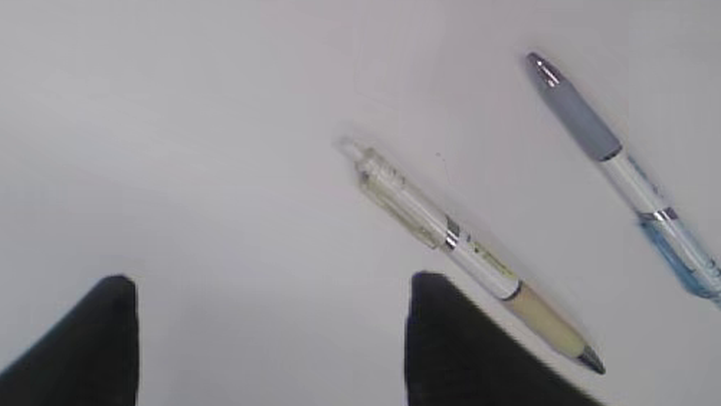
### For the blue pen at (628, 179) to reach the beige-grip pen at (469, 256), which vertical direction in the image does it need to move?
Down.

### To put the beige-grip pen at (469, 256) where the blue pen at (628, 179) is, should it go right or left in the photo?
Right.

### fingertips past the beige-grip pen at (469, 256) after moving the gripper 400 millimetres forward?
Yes.

